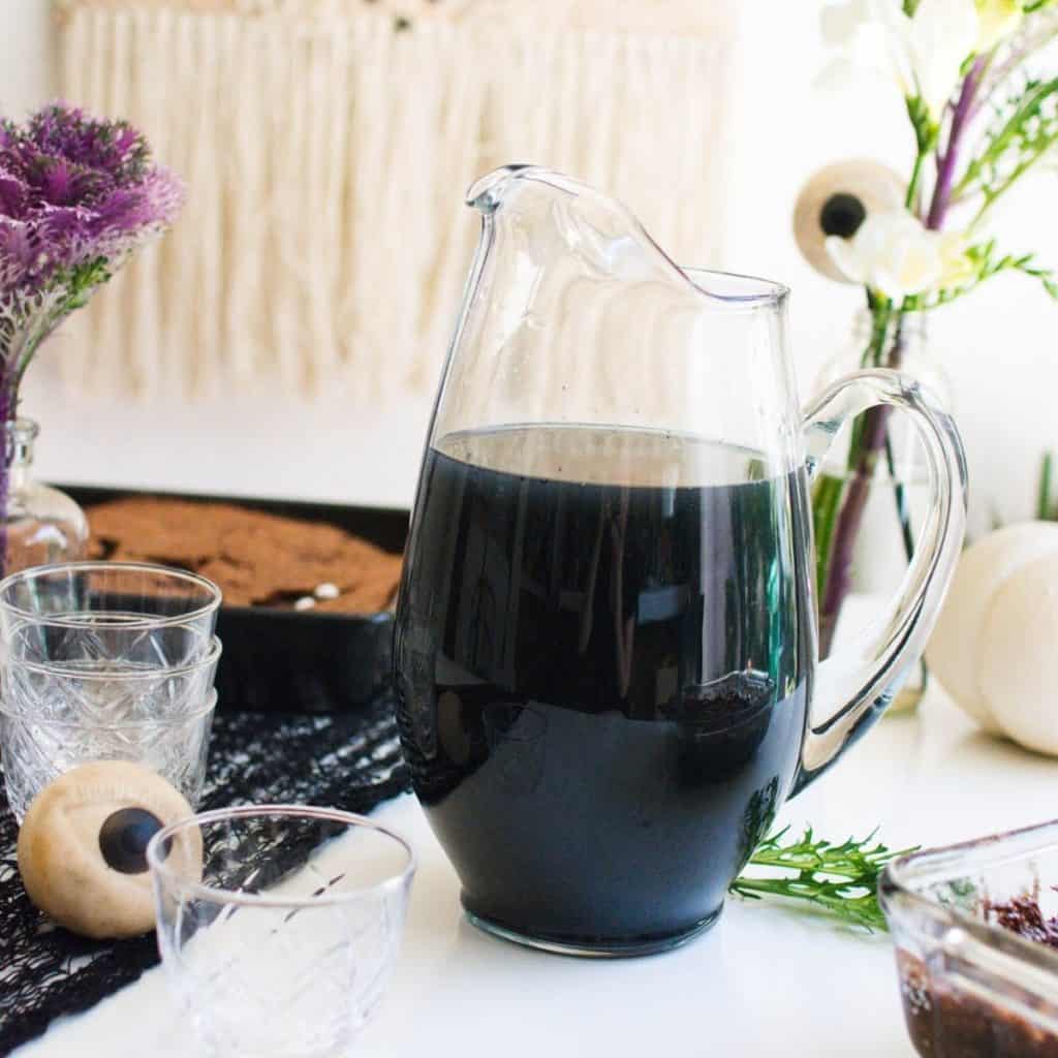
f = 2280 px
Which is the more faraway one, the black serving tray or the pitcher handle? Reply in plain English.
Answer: Comparing the black serving tray with the pitcher handle, the object at greater depth is the black serving tray.
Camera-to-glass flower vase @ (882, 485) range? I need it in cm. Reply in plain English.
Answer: In camera coordinates, the glass flower vase @ (882, 485) has a depth of 100.2 cm.
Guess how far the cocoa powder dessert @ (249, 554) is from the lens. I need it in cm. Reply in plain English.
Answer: The cocoa powder dessert @ (249, 554) appears at a camera distance of 108.5 cm.
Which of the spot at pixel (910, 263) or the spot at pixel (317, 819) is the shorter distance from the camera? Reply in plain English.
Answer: Of the spot at pixel (910, 263) and the spot at pixel (317, 819), the camera is closer to the spot at pixel (317, 819).
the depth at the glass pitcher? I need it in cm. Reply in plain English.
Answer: The distance from the camera to the glass pitcher is 69.9 cm.
